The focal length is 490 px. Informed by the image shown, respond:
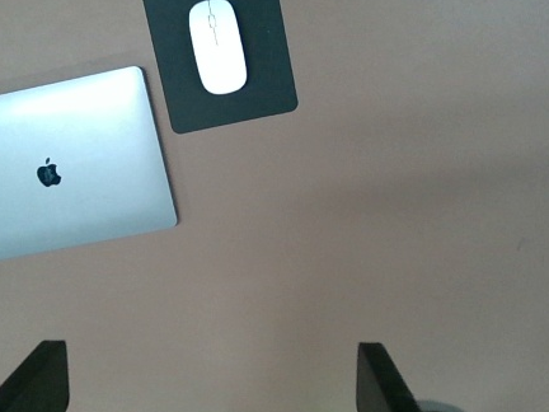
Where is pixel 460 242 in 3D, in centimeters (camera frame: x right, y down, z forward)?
(25.0, 4.8, 68.2)

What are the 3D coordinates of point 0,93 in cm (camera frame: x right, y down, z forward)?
(-35.0, -14.3, 59.9)

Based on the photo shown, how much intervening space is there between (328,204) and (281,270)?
111 millimetres

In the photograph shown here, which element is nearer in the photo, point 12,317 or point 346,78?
point 346,78

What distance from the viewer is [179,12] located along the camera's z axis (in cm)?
58.8

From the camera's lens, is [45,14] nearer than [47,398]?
No

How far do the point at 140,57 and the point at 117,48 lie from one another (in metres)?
0.030

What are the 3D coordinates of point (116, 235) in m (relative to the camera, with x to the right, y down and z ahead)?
(-0.211, 0.040, 0.646)

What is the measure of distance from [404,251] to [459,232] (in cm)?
7.7

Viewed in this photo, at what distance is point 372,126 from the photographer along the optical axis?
63.7 centimetres

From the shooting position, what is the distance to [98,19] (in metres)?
0.584

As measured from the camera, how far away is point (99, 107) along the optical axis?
0.602m

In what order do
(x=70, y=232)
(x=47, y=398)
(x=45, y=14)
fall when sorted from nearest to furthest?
(x=47, y=398) < (x=45, y=14) < (x=70, y=232)

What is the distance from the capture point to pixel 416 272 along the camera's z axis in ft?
2.264

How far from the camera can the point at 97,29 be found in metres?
0.587

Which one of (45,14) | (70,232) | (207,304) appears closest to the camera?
(45,14)

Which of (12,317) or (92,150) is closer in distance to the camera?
(92,150)

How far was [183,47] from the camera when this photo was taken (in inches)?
23.56

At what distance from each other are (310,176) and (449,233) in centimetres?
20.4

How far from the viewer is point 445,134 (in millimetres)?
644

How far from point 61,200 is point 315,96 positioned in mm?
357

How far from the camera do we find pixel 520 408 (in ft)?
2.467

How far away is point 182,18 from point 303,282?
1.248 feet
